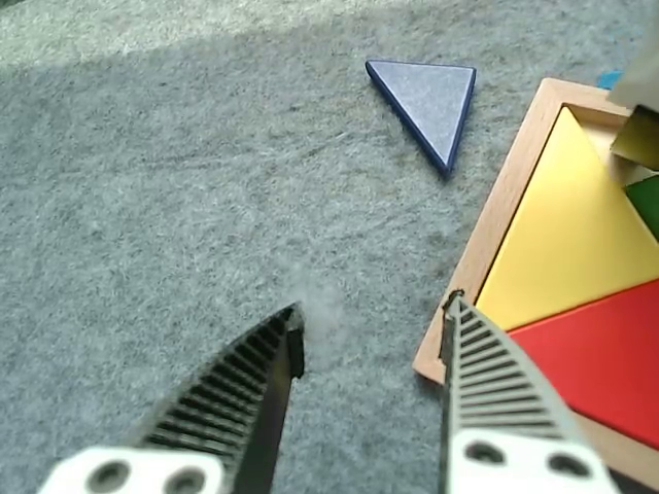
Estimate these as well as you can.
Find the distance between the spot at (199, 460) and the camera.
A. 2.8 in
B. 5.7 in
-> A.
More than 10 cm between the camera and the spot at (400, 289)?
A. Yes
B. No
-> A.
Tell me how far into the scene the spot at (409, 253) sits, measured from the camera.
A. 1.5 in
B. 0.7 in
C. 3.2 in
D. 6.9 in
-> D.
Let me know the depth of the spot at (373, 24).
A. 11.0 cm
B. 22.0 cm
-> B.
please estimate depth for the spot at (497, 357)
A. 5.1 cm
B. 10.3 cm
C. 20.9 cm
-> B.
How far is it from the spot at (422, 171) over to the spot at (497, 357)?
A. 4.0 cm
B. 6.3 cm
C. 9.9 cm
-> C.
